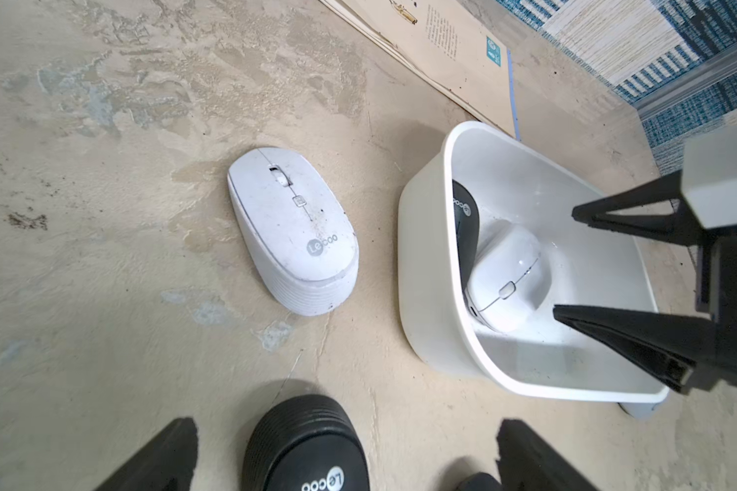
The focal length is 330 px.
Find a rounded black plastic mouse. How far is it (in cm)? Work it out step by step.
Pixel: (305, 481)
Edge pixels: (242, 473), (367, 473)
Size in pixels = 367 - 242 = 125 px
True size ≈ 5.6 cm
Distance from the camera = focal length · true size / size in pixels = 330 · 5.6 / 125 = 14.8 cm
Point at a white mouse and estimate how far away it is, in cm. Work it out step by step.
Pixel: (299, 234)
Edge pixels: (255, 149), (334, 307)
Size in pixels = √((334 - 255)² + (307 - 149)²) = 177 px
True size ≈ 9.7 cm
Distance from the camera = focal length · true size / size in pixels = 330 · 9.7 / 177 = 18.1 cm
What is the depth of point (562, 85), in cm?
51.3
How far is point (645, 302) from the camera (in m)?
0.29
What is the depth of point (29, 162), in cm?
15.0
